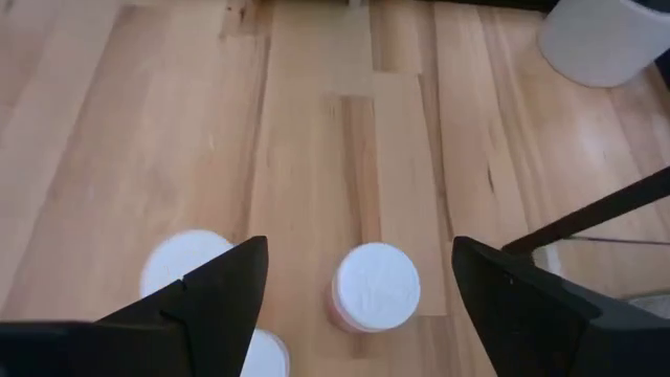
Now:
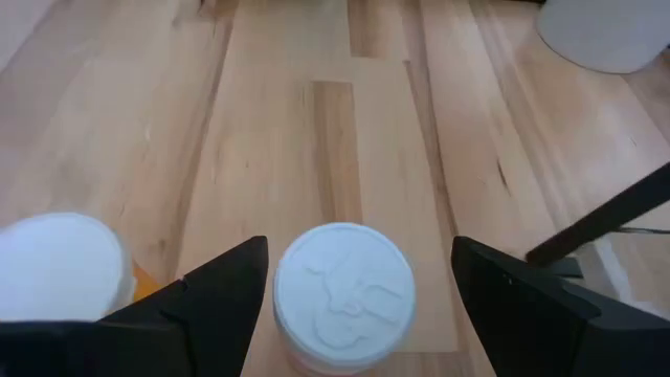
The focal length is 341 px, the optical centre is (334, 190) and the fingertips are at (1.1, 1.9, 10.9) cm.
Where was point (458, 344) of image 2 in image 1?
[445, 310]
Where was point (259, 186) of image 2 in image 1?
[302, 192]
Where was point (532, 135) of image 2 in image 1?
[519, 144]
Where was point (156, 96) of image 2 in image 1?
[214, 109]
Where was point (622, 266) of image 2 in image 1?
[562, 265]
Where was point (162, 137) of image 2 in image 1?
[223, 146]
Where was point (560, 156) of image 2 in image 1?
[540, 165]
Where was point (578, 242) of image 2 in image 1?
[536, 245]
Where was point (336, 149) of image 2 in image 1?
[361, 159]
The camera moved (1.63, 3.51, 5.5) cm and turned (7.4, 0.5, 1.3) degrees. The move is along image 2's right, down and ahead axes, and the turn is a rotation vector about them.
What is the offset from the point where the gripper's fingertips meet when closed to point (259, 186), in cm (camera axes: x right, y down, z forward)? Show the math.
Same point in image 1: (302, 192)
Lens distortion: small
Without the rotation = (302, 192) rotated by (-7.4, -0.5, -1.3) degrees = (299, 237)
Shift in y = 237 − 186 = 51 px
Pixels from centre = 237 − 190 = 47 px
Depth = (focal length × move down − pixels from centre × move ahead) ÷ shift = (341 × 3.51 − 47 × 5.5) ÷ 51 = (1196.91 − 258.5) ÷ 51 = 938.41 ÷ 51 = 18.4 cm
Right of the camera = (x − centre x) × depth ÷ focal length = (259 − 334) × 18.4 ÷ 341 = -4.0 cm
Down from the camera = (y − centre y) × depth ÷ focal length = (186 − 190) × 18.4 ÷ 341 = -0.2 cm
From the fingertips = (right, down, depth) − fingertips = (-4.0, -0.2, 18.4) − (1.1, 1.9, 10.9) = (-5.1, -2.1, 7.5) cm
Between the fingers? no
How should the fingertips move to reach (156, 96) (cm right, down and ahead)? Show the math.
Same point in image 1: (214, 109)
Lens distortion: small
Without the rotation = (214, 109) rotated by (-7.4, -0.5, -1.3) degrees = (212, 157)
Shift in y = 157 − 96 = 61 px
Pixels from centre = 157 − 190 = -33 px
Depth = (focal length × move down − pixels from centre × move ahead) ÷ shift = (341 × 3.51 − (-33) × 5.5) ÷ 61 = (1196.91 − (-181.5)) ÷ 61 = 1378.41 ÷ 61 = 22.6 cm
Right of the camera = (x − centre x) × depth ÷ focal length = (156 − 334) × 22.6 ÷ 341 = -11.8 cm
Down from the camera = (y − centre y) × depth ÷ focal length = (96 − 190) × 22.6 ÷ 341 = -6.2 cm
From the fingertips = (right, down, depth) − fingertips = (-11.8, -6.2, 22.6) − (1.1, 1.9, 10.9) = (-12.9, -8.1, 11.7) cm
Between the fingers? no
